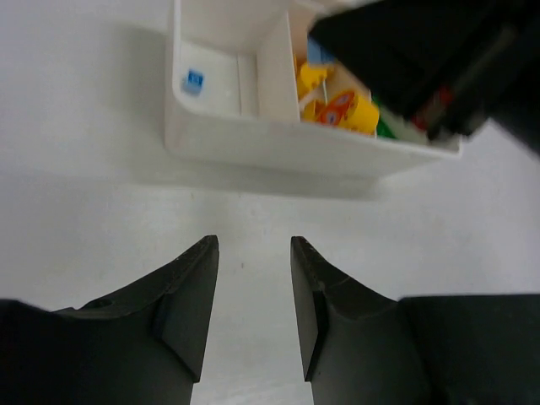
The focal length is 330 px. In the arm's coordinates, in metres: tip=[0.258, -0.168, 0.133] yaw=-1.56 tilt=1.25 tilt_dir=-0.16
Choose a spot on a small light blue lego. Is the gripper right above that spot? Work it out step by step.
Small light blue lego: at (191, 83)
Going straight down, the gripper lands at: (187, 275)
Error right in the image ~ -0.013 m
Error up in the image ~ 0.166 m
Image right, in the arm's axes = (cos(yaw), sin(yaw)) = (cos(-1.56), sin(-1.56)) = (0.011, -1.000)
Image up, in the arm's axes = (-sin(yaw), cos(yaw)) = (1.000, 0.011)
Move = error right * image right + error up * image up = -0.013 * (0.011, -1.000) + 0.166 * (1.000, 0.011) = (0.166, 0.015) m
New position = tip + move = (0.258, -0.168) + (0.166, 0.015) = (0.424, -0.153) m
Distance to move = sqrt(0.166**2 + 0.015**2) = 0.167 m
Lined up (within 0.02 m)? 0.167 >= 0.02, so no
